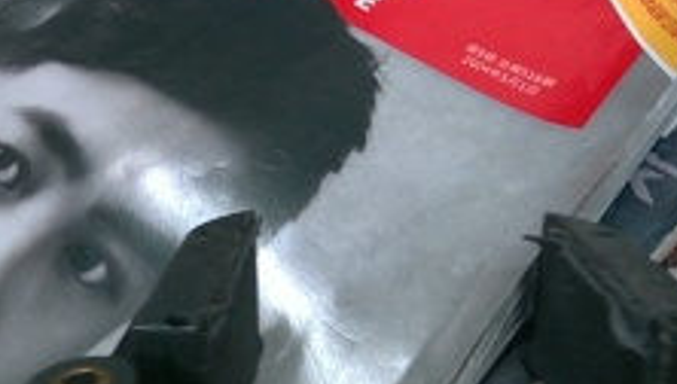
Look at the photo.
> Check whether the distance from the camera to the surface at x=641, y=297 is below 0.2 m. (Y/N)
Y
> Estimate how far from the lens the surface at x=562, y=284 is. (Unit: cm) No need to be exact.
9 cm
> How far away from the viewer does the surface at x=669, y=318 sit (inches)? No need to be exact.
3 in
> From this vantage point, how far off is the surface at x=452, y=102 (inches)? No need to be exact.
6 in
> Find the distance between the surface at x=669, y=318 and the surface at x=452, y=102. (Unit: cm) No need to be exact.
8 cm
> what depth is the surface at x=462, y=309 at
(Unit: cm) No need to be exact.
10 cm
